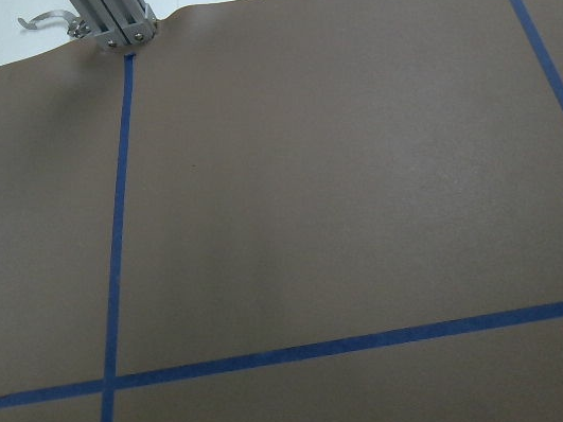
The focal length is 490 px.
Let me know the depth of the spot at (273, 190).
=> Maybe 42.7 centimetres.
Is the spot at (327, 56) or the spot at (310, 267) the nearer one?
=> The spot at (310, 267) sits closer.
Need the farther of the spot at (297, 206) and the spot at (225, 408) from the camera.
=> The spot at (297, 206) is further.
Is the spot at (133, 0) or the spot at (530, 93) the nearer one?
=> The spot at (530, 93).
